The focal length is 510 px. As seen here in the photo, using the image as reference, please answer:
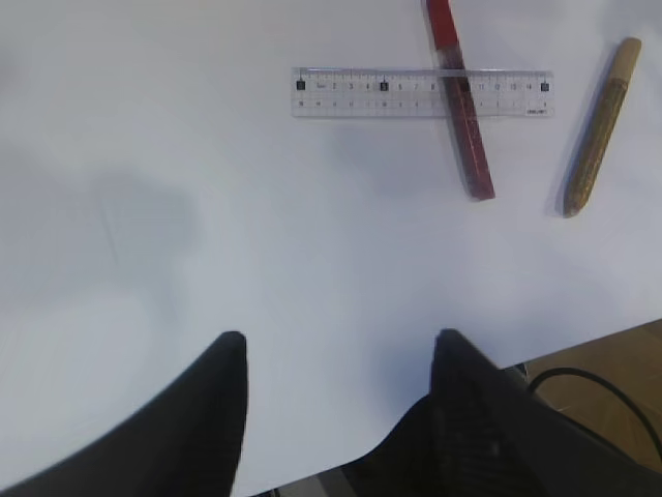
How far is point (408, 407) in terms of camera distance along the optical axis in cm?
31.8

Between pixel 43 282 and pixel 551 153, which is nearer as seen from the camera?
pixel 43 282

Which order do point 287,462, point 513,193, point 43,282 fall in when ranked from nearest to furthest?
1. point 43,282
2. point 287,462
3. point 513,193

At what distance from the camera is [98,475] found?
6.6 cm

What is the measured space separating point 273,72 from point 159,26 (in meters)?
0.068

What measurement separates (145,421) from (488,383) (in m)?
0.058

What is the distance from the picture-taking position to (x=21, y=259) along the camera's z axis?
10.80 inches

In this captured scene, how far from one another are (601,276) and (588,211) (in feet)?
0.149

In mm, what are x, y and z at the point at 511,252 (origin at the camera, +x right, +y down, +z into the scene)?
(118, 13, 336)

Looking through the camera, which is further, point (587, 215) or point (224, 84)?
point (587, 215)

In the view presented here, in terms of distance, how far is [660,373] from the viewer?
944 millimetres

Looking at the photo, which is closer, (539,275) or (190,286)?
(190,286)

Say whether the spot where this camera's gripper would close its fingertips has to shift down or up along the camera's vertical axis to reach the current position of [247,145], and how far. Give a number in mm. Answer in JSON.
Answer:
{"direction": "up", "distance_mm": 83}

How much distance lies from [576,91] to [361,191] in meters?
0.168

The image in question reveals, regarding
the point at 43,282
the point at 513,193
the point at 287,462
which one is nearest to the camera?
the point at 43,282

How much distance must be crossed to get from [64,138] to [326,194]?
14.8cm

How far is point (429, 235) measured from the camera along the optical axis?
0.324m

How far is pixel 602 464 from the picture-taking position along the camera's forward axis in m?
0.068

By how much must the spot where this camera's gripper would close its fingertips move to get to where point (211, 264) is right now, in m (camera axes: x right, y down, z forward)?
(-0.072, -0.013, 0.174)

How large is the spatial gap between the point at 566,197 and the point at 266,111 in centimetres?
20.5

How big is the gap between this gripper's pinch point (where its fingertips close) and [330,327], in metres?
0.190

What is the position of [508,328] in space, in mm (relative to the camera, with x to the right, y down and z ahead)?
(116, 63, 334)

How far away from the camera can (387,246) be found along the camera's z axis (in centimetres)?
31.7

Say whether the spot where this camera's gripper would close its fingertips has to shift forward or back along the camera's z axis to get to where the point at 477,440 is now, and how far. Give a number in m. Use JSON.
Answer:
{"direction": "back", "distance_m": 0.030}

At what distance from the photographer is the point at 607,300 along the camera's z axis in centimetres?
35.0

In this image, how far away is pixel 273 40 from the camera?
0.305 metres

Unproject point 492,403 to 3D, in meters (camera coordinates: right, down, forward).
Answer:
(0.027, 0.029, 0.086)
